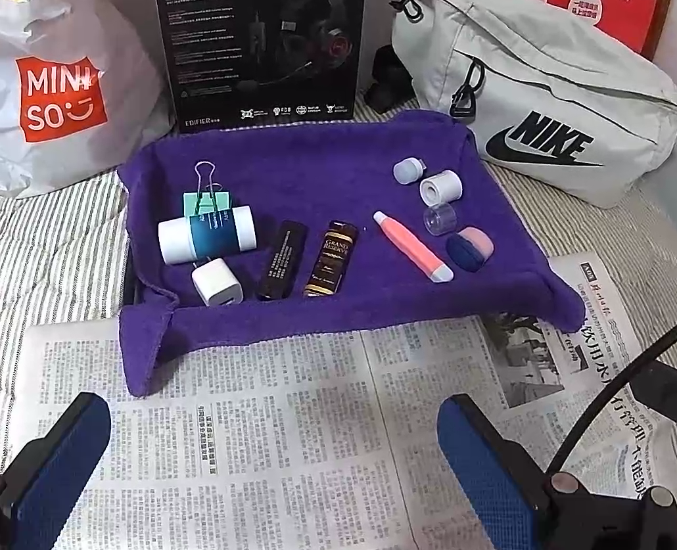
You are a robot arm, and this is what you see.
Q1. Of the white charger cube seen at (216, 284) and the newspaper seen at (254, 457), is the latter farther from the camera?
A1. No

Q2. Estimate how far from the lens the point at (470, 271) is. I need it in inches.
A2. It's roughly 13.3 in from the lens.

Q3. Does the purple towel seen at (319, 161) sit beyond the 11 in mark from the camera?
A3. Yes

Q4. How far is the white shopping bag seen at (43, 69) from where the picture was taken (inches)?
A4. It's roughly 9.8 in from the lens.

